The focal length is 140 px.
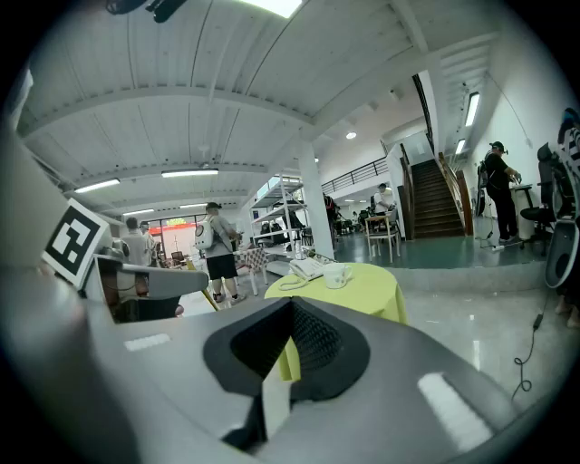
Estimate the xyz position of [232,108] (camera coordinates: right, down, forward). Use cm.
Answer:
(-85.1, -173.0, 147.3)

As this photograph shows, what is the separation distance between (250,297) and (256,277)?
1037 millimetres

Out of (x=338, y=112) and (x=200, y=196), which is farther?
(x=200, y=196)

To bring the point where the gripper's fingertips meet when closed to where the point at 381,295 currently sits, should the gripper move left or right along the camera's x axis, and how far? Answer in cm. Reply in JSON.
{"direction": "right", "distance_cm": 31.4}

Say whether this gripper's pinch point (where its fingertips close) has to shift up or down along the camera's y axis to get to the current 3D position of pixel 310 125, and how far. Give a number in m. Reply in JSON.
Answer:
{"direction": "up", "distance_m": 1.790}

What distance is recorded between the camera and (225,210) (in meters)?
5.499

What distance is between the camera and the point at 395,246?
2.349 meters

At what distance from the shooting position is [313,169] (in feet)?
7.588

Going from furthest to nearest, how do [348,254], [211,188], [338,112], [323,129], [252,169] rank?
[211,188], [252,169], [348,254], [323,129], [338,112]

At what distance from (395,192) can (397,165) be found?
3.609 ft

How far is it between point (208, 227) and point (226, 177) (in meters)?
2.575

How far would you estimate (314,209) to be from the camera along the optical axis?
2313mm

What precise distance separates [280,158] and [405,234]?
3321 mm

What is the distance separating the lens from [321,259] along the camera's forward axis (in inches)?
76.31

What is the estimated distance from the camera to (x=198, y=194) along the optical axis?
4.203 metres

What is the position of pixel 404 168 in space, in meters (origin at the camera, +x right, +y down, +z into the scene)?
(3.554, -1.953, 3.394)

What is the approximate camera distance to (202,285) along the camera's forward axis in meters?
0.139

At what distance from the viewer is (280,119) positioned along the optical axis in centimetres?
192.6

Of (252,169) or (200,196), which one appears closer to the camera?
(252,169)

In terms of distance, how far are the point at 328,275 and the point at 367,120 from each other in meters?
7.597

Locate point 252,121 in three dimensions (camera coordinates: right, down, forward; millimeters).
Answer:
(-653, -1768, 1853)

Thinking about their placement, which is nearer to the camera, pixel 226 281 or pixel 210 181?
pixel 226 281

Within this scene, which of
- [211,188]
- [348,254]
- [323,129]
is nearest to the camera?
[323,129]

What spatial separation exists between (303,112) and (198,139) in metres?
1.846

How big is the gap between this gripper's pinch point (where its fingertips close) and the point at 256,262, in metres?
2.365

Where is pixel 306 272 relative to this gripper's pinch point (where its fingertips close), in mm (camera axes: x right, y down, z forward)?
(80, 163, 567)

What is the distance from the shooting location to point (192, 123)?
1.502 metres
